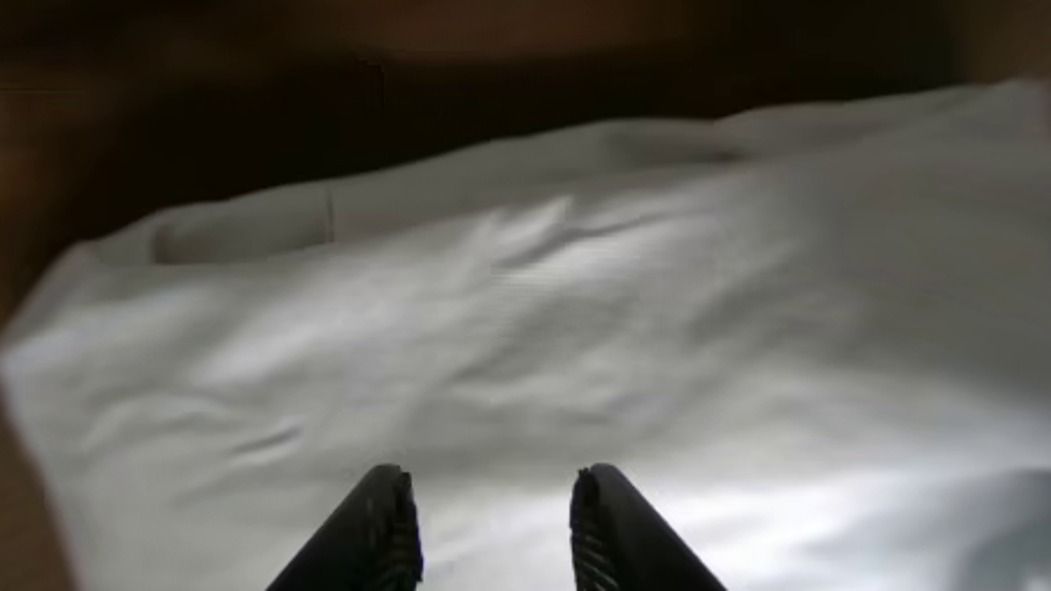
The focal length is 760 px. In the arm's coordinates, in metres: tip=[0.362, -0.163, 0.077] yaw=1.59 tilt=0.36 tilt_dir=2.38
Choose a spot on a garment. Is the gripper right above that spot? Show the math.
Garment: at (540, 296)
Where the gripper would land: (429, 373)
Offset right in the image ≈ 0.020 m
Offset up in the image ≈ 0.014 m
Image right, in the arm's axes = (cos(yaw), sin(yaw)) = (cos(1.59), sin(1.59)) = (-0.019, 1.000)
Image up, in the arm's axes = (-sin(yaw), cos(yaw)) = (-1.000, -0.019)
Move = offset right × image right + offset up × image up = 0.020 × (-0.019, 1.000) + 0.014 × (-1.000, -0.019) = (-0.014, 0.020) m
New position = tip + move = (0.362, -0.163) + (-0.014, 0.020) = (0.348, -0.143) m
Distance to move = √((-0.014)² + 0.020²) = 0.024 m
Lined up (within 0.02 m)? 0.024 ≥ 0.02, so no
